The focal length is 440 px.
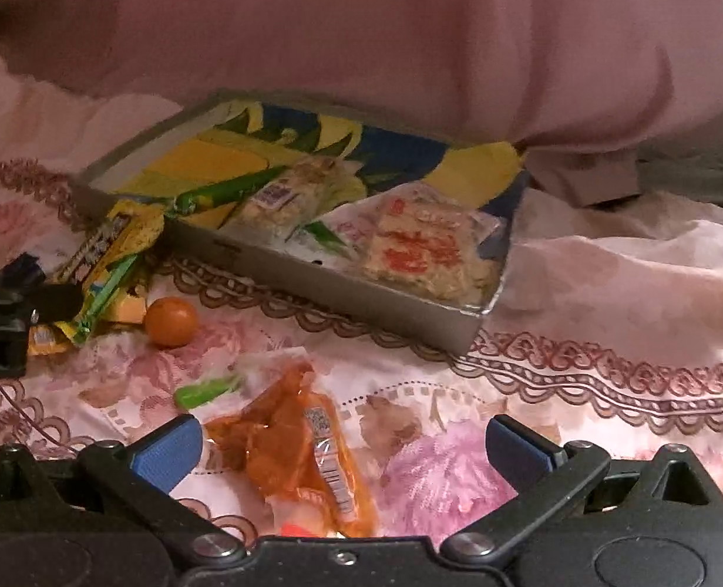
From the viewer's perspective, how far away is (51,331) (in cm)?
22.6

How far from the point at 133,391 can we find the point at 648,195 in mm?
542

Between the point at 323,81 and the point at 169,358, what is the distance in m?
0.418

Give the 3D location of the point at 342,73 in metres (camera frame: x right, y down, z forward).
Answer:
(-0.021, -0.276, 0.505)

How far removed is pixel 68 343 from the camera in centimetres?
22.7

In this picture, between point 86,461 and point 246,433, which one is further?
point 246,433

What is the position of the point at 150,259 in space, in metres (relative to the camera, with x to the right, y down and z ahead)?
(-0.149, -0.026, 0.288)

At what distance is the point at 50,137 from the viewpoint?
1.390 ft

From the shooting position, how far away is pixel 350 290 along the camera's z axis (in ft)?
0.849

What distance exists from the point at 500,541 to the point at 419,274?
211 mm

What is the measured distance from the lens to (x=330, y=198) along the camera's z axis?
0.364 m

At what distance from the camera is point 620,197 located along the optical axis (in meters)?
0.442

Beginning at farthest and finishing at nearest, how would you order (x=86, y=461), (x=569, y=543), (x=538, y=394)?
(x=538, y=394) > (x=86, y=461) > (x=569, y=543)

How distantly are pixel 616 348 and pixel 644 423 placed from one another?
2.31 inches

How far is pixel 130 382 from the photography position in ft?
0.733

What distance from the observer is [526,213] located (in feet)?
1.333

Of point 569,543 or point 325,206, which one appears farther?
point 325,206

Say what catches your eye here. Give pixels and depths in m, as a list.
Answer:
- orange translucent snack packet (293,454): 0.182 m
